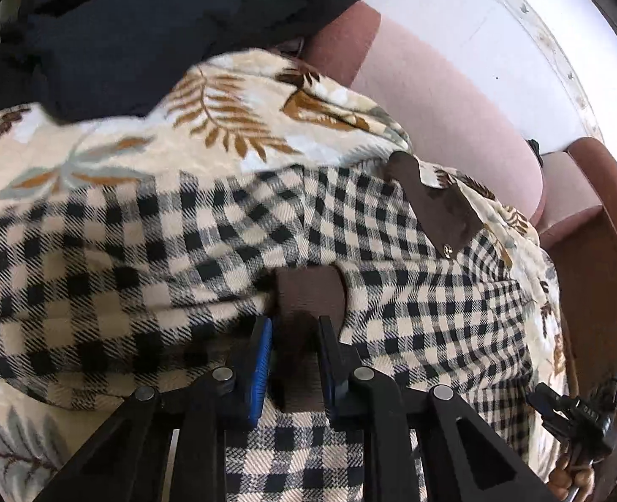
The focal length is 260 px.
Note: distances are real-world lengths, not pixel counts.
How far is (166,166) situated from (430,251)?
0.270 meters

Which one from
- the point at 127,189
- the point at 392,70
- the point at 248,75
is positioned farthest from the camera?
the point at 392,70

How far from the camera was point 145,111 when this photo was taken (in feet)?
0.619

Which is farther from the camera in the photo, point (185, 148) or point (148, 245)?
point (185, 148)

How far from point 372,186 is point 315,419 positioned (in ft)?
0.716

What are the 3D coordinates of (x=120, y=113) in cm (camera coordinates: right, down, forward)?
(-17.2, -13.0, 17.0)

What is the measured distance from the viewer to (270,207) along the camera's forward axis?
0.187 metres

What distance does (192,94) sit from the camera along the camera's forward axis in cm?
21.9

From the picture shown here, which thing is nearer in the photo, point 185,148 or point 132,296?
point 132,296

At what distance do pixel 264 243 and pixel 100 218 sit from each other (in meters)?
0.110

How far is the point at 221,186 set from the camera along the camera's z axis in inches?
6.76

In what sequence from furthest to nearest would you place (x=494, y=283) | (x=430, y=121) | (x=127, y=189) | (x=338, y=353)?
(x=430, y=121), (x=494, y=283), (x=127, y=189), (x=338, y=353)

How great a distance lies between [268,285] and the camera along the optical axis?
0.158 m

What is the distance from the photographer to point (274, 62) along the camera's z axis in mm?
282

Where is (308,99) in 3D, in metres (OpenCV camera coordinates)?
(0.003, -0.215, 0.324)

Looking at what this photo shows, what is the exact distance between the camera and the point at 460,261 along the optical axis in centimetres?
28.9

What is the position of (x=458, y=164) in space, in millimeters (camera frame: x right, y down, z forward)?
(327, -187, 476)

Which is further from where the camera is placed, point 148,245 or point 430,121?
point 430,121

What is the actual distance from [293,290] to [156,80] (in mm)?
243

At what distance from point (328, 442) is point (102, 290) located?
151 mm

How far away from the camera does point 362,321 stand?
0.159 meters

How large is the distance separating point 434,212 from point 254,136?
0.233 metres

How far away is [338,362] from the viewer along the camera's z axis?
0.285 feet
